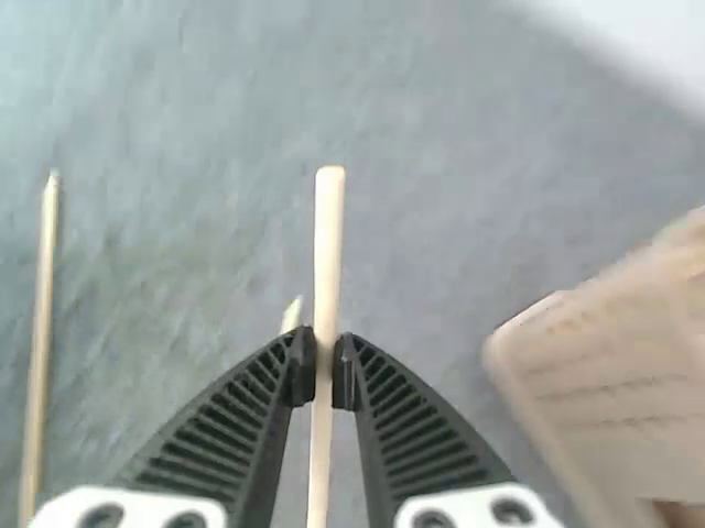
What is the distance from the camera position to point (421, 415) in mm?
99

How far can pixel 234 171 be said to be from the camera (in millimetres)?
320

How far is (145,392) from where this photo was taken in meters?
0.271

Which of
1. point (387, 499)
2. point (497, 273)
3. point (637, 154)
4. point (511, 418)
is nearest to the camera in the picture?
point (387, 499)

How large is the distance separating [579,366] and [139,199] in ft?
0.861

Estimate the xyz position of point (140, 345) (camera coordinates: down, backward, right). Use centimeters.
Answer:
(4.5, -27.8, -12.4)

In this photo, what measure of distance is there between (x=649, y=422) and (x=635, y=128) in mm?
252

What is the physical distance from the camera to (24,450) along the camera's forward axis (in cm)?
25.4

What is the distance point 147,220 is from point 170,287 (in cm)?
4.5

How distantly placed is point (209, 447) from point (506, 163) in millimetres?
306

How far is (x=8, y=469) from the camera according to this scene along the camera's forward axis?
0.250 metres

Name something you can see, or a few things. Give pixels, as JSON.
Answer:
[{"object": "wooden chopstick", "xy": [328, 241]}]

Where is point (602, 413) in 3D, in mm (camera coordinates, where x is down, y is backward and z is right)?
(68, -227, 109)

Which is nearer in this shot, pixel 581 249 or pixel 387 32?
pixel 581 249

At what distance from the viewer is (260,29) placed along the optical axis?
1.165 ft

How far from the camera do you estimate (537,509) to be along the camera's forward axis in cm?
7.4

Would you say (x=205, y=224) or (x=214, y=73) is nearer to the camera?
(x=205, y=224)

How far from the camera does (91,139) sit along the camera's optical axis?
0.314 meters
